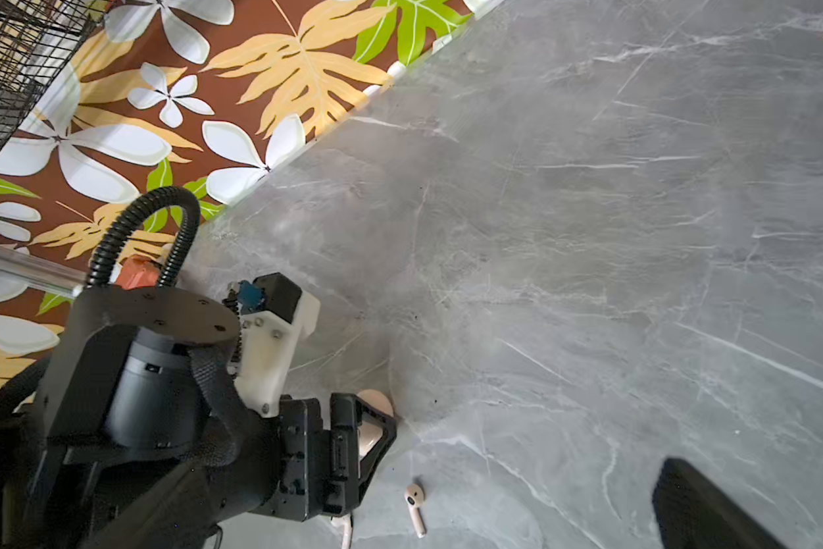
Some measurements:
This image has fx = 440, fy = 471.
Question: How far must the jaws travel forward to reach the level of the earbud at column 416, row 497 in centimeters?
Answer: 15.7cm

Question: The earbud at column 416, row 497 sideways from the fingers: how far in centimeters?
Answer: Left by 0.8cm

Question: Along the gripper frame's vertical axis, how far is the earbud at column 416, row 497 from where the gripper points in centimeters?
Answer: Down by 23.1cm

